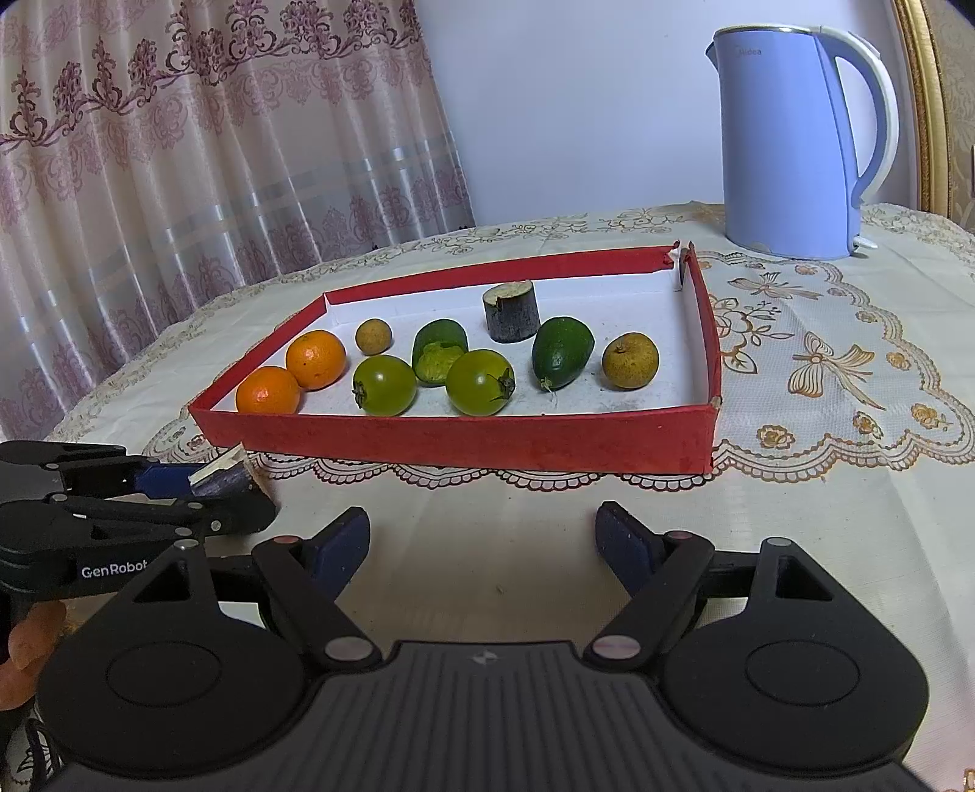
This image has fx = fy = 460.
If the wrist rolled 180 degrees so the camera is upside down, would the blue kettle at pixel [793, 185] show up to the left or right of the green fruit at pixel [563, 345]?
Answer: Left
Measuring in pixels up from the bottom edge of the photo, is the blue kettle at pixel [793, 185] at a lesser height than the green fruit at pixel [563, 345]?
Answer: No
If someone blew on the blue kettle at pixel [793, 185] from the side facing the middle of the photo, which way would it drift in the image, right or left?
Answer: Right
